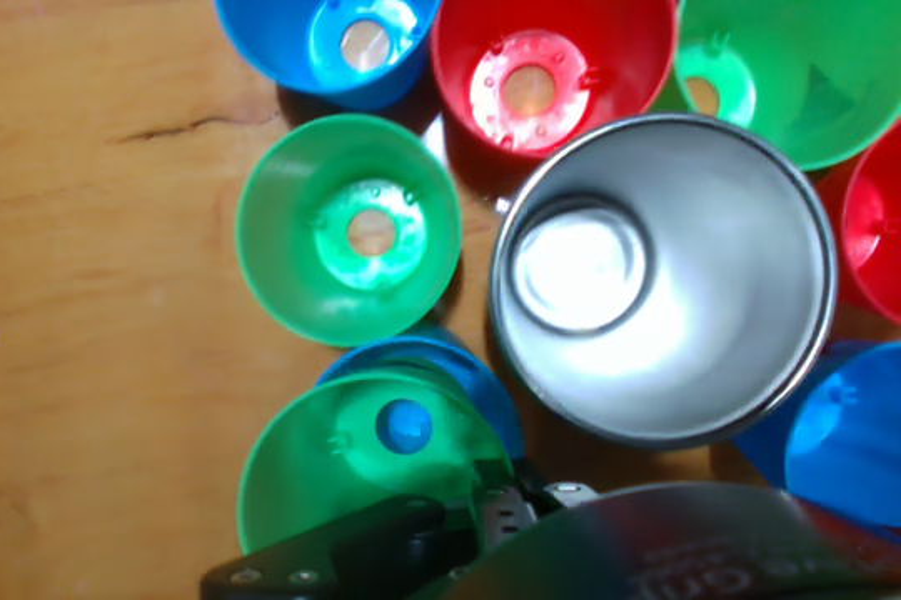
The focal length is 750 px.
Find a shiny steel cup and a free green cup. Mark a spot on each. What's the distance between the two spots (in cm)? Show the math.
Shiny steel cup: at (661, 274), depth ≈ 32.5 cm
Free green cup: at (352, 225), depth ≈ 34.3 cm
Difference across the image ≈ 13.5 cm
Depth difference = 34.3 − 32.5 = 1.8 cm
Distance = √(difference across the image² + depth difference²) = √(13.5² + 1.8²) = 13.6 cm
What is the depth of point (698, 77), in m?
0.328
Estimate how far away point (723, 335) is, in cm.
25.3
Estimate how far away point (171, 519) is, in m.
0.363
